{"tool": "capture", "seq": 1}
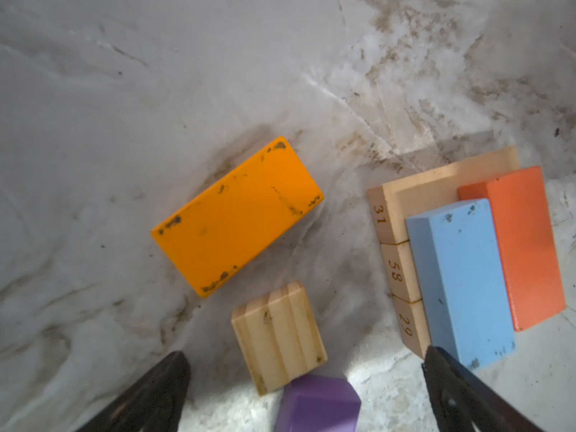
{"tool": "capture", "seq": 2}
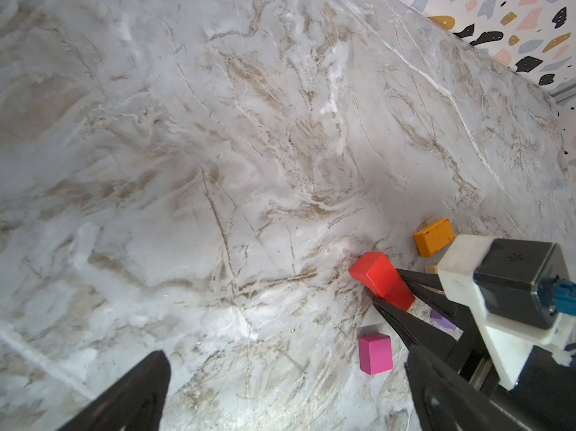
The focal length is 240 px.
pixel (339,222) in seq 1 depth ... 112 millimeters
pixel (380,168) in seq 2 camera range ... 304 millimeters
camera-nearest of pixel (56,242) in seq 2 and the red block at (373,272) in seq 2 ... pixel (56,242) in seq 2
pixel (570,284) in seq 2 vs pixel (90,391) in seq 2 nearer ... pixel (570,284) in seq 2
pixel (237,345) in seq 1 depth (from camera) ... 103 millimeters
